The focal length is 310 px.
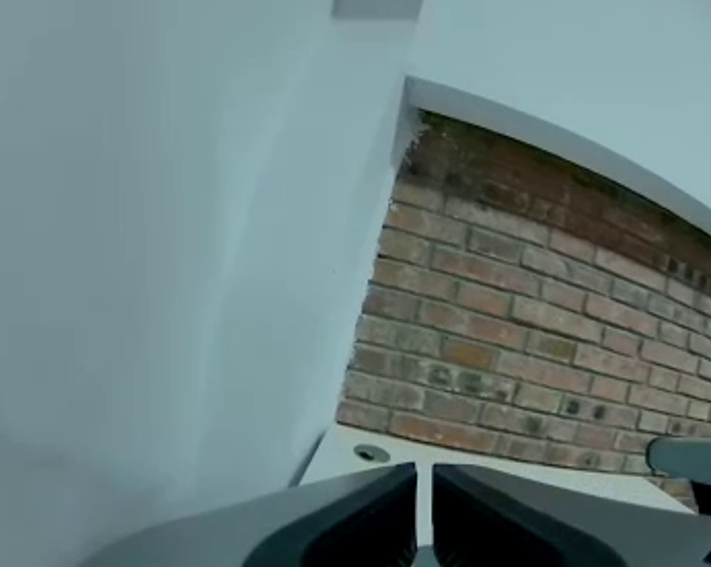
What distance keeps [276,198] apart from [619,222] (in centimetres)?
74.9

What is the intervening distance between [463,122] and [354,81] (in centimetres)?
30.9

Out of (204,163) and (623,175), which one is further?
(623,175)

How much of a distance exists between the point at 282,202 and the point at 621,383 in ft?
2.64

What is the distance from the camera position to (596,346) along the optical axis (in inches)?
21.93

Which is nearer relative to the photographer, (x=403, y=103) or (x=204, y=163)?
(x=204, y=163)

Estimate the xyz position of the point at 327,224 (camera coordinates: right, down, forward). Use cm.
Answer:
(-4.0, -8.2, 44.3)

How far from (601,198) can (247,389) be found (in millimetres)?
835

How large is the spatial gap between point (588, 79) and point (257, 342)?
2.570 feet

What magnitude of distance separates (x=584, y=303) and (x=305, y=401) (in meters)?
0.61

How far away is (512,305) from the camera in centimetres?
59.2

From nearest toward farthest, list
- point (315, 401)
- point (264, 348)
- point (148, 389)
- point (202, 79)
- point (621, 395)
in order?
point (202, 79) < point (148, 389) < point (264, 348) < point (315, 401) < point (621, 395)

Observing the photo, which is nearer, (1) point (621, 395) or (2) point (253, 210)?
(2) point (253, 210)

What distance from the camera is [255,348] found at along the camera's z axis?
0.44 meters

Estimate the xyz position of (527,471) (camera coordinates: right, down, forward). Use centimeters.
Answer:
(34.4, 39.2, 50.9)

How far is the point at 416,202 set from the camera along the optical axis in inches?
25.16

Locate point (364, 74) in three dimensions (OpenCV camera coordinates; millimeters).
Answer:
(3, -336, 465)

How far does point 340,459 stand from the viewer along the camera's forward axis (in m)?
0.46

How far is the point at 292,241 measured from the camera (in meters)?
0.45

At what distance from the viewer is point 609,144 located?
1.492ft

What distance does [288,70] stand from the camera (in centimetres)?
44.3

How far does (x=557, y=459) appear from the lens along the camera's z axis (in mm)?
537

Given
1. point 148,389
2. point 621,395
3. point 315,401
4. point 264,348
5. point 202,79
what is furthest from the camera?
point 621,395
